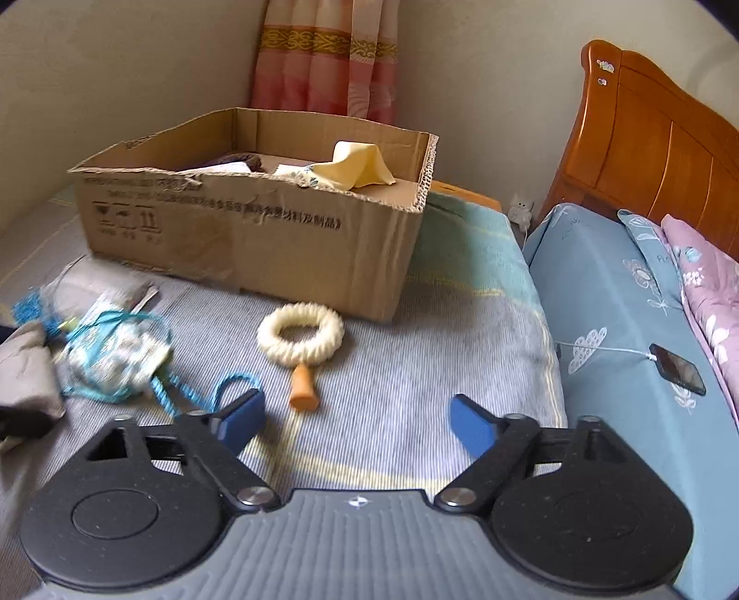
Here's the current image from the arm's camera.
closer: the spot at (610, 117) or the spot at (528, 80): The spot at (610, 117).
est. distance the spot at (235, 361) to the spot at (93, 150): 45 cm.
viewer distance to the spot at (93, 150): 34 cm.
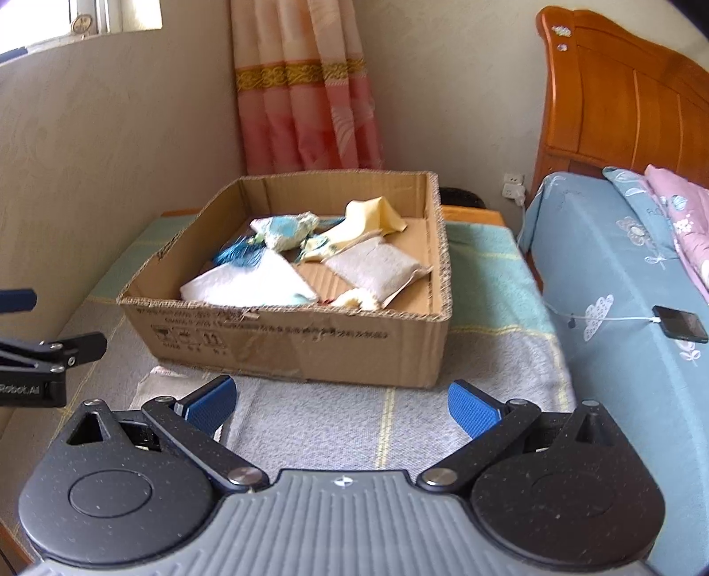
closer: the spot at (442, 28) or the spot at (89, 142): The spot at (89, 142).
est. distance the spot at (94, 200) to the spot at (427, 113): 107 cm.
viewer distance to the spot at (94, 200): 37 cm.
